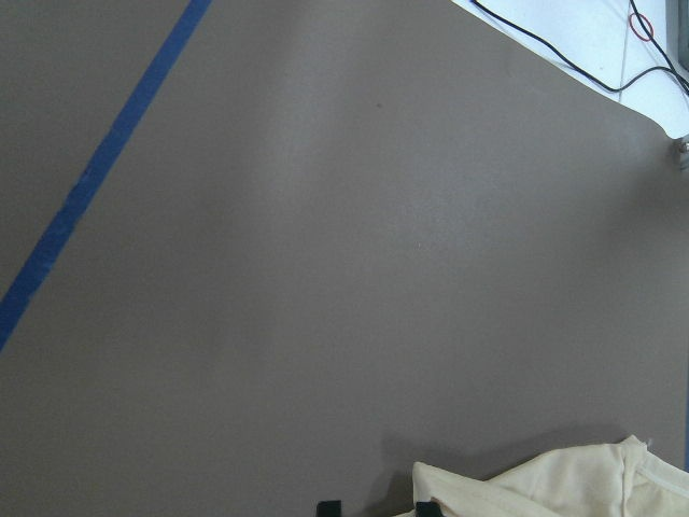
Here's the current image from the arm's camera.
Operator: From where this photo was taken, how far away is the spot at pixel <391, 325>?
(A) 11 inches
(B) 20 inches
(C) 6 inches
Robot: A
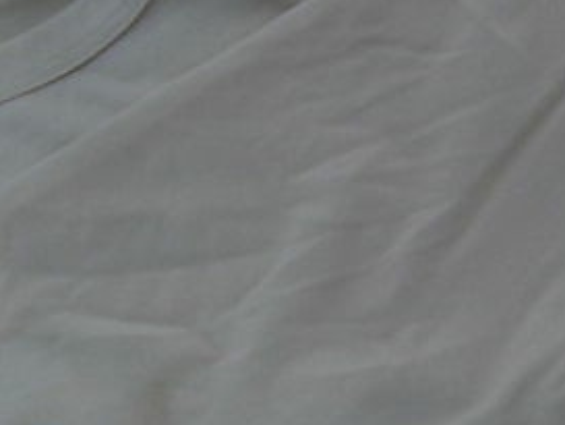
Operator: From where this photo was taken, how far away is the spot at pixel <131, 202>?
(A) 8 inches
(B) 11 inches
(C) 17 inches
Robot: B
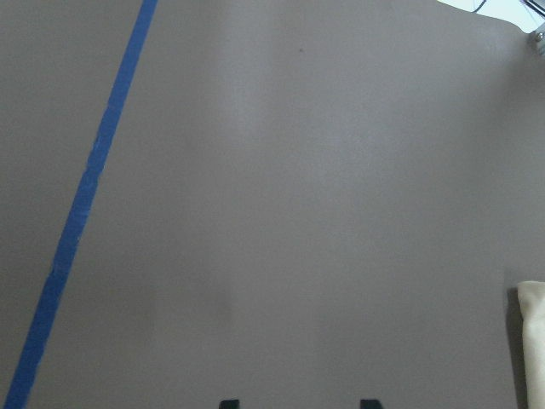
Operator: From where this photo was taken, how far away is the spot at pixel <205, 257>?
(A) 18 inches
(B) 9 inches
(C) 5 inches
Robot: B
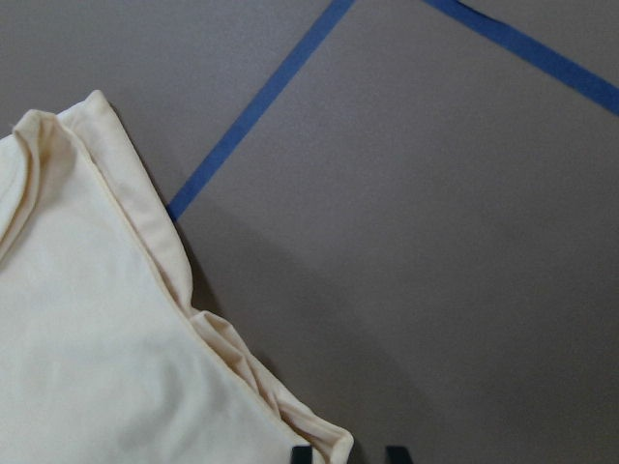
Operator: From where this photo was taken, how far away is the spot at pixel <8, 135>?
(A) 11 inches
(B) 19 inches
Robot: A
